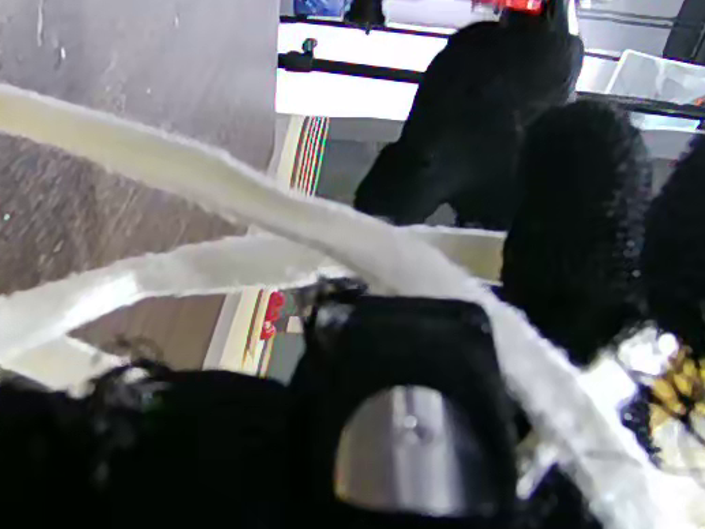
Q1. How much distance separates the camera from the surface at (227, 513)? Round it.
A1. 6cm

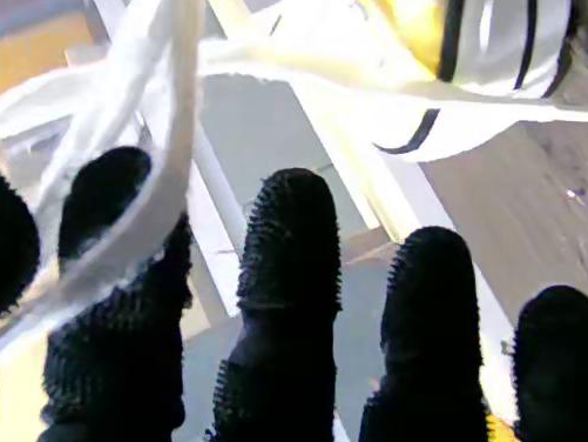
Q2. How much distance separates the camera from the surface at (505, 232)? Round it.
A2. 28cm

